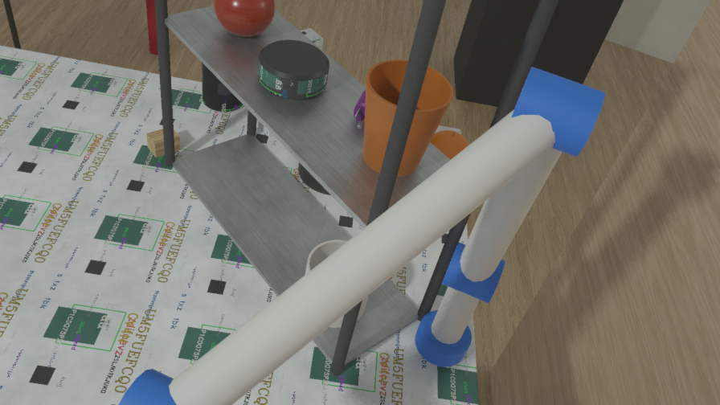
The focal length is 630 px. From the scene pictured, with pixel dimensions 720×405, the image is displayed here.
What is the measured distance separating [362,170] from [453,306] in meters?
0.21

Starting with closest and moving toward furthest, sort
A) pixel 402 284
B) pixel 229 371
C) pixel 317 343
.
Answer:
pixel 229 371
pixel 317 343
pixel 402 284

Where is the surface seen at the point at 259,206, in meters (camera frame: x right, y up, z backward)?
(-0.155, -0.007, -0.973)

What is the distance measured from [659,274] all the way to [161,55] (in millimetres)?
841

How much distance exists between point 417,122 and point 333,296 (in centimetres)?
23.3

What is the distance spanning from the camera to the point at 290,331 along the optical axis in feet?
1.49

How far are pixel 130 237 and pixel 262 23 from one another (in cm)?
35.6

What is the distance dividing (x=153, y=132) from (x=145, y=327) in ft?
1.17

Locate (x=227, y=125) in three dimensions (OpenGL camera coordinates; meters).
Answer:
(-0.232, 0.135, -1.109)

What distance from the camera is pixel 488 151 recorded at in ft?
1.55

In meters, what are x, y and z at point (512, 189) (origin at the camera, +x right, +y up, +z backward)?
(0.136, 0.012, -0.563)

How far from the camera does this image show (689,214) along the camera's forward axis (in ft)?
3.20

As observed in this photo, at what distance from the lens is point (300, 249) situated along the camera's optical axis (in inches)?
36.44

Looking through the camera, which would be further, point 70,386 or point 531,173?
point 70,386

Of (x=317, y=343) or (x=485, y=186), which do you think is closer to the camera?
(x=485, y=186)

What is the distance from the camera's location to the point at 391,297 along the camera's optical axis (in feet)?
2.92

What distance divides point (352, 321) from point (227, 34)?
1.350 ft

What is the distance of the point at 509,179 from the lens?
483 millimetres

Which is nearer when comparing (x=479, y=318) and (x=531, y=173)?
(x=531, y=173)

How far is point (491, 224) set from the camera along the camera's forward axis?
2.033 ft

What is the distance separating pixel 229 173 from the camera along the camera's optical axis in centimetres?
101.5

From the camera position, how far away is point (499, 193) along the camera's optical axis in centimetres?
58.1

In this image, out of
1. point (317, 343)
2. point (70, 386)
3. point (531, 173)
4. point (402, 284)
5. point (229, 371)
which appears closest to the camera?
point (229, 371)
